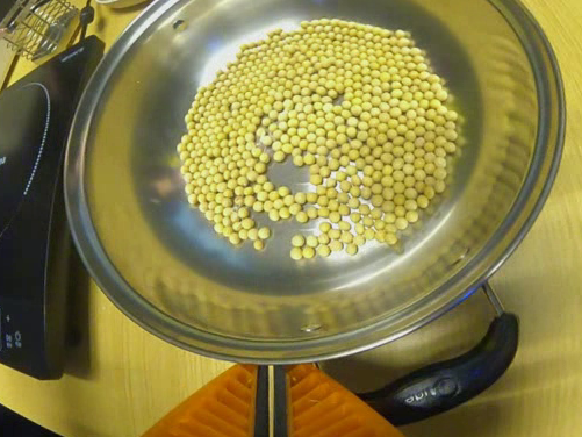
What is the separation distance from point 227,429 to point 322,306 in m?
0.090

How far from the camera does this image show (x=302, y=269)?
0.193 metres

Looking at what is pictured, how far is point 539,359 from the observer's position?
151mm

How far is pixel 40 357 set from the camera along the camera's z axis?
206 mm

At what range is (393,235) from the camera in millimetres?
182

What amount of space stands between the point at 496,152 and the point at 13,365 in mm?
364

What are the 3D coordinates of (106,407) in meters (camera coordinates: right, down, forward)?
(-0.143, 0.174, 0.234)

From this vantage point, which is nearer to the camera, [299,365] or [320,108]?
[299,365]

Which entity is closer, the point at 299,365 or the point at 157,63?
the point at 299,365

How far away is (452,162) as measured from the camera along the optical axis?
0.588 ft

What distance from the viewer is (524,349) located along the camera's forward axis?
0.157 metres

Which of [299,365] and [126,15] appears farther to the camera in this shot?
[126,15]

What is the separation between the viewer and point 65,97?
267 millimetres

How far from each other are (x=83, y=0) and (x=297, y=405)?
658 millimetres

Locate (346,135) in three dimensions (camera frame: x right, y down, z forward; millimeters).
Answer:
(32, -53, 202)

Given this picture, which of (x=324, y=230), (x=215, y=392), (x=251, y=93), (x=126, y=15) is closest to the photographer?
(x=215, y=392)

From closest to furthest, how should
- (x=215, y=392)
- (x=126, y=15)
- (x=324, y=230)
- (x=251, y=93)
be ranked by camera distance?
(x=215, y=392)
(x=324, y=230)
(x=251, y=93)
(x=126, y=15)

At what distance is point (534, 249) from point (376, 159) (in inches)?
4.12

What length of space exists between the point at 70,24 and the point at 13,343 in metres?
0.458

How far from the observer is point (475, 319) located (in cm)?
17.2

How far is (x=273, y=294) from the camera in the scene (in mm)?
187

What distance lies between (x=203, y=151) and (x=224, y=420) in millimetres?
186

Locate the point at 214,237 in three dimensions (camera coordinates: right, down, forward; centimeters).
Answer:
(-4.5, 1.3, 21.3)
